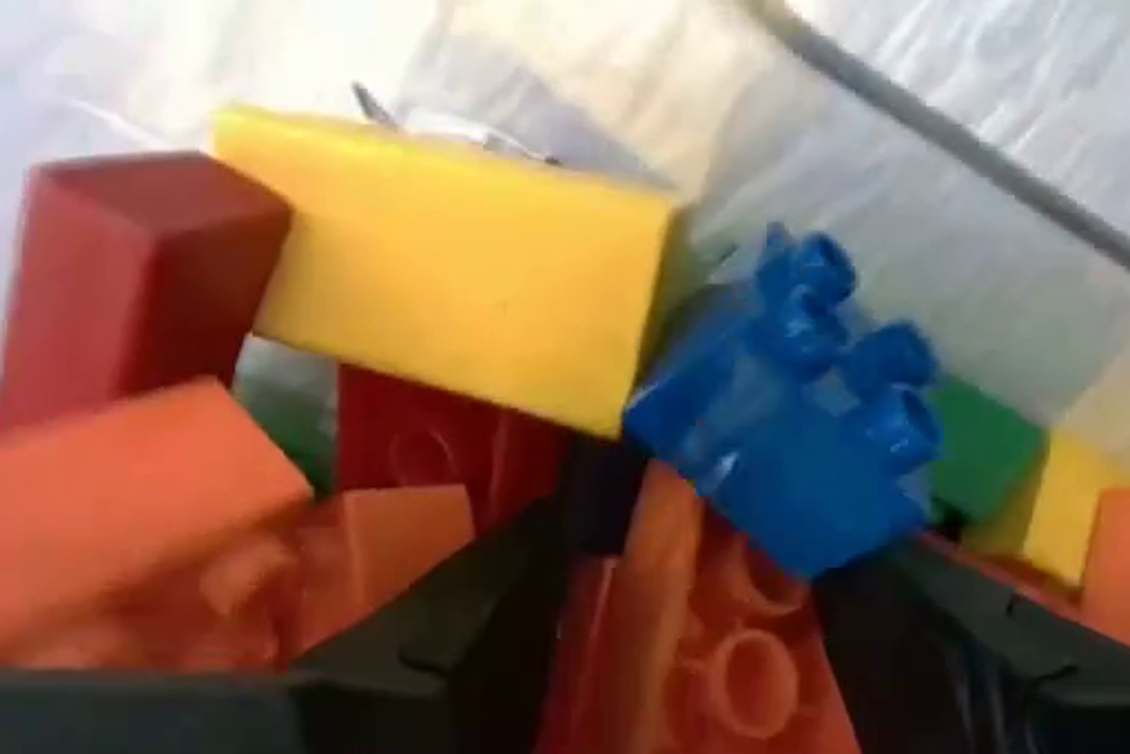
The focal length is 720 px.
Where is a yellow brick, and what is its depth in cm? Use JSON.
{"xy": [464, 280], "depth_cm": 8.5}
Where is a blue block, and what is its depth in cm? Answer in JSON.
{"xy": [778, 409], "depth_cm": 8.1}
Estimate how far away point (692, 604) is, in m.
0.092
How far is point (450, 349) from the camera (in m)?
0.087
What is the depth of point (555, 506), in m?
0.102
